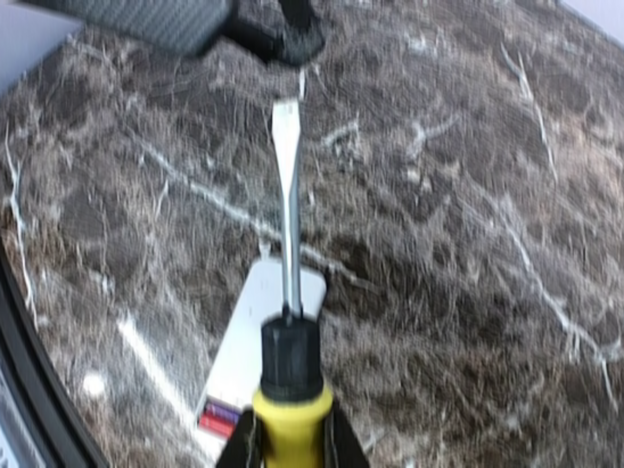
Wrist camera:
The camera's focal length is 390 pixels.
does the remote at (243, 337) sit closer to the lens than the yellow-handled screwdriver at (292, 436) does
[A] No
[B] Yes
A
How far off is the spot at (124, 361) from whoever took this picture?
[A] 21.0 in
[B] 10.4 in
B
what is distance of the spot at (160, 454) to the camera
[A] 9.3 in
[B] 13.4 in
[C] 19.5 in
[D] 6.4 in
A
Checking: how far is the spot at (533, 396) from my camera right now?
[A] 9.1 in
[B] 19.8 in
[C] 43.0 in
A
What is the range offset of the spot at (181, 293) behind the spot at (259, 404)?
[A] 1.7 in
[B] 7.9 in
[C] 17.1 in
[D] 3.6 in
B
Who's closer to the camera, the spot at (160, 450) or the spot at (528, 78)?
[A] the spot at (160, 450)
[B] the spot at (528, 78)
A
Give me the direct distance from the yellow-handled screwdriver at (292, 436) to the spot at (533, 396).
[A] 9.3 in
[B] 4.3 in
A
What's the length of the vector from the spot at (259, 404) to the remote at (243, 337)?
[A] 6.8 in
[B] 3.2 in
A
